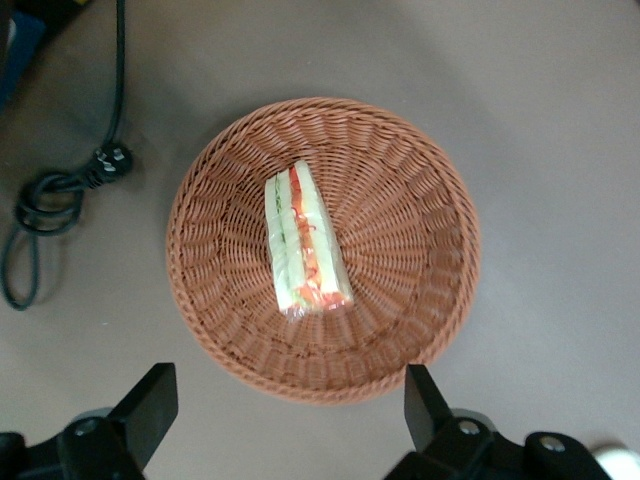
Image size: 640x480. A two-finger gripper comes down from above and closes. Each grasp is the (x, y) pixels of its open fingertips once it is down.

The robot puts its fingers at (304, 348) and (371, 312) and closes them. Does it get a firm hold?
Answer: No

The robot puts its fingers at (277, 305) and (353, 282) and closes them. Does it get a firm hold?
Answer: Yes

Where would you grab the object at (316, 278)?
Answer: [[257, 275], [347, 238]]

